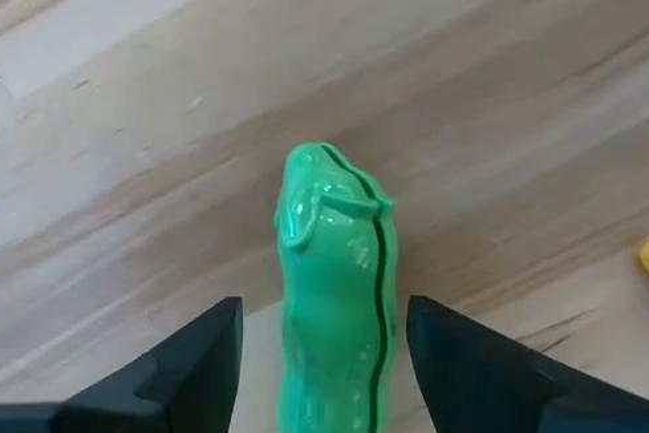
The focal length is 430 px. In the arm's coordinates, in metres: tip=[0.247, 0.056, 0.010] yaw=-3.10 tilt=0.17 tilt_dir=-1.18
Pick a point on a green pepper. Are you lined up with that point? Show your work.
Green pepper: at (331, 306)
Where the gripper would land: (329, 314)
Offset right in the image ≈ 0.000 m
Offset up in the image ≈ 0.002 m
Image right, in the arm's axes = (cos(yaw), sin(yaw)) = (cos(-3.10), sin(-3.10)) = (-0.999, -0.042)
Image up, in the arm's axes = (-sin(yaw), cos(yaw)) = (0.042, -0.999)
Move = offset right × image right + offset up × image up = 0.000 × (-0.999, -0.042) + 0.002 × (0.042, -0.999) = (0.000, -0.002) m
New position = tip + move = (0.247, 0.056) + (0.000, -0.002) = (0.247, 0.054) m
Distance to move = √(0.000² + (-0.002)²) = 0.002 m
Lined up (within 0.02 m)? 0.002 < 0.02, so yes
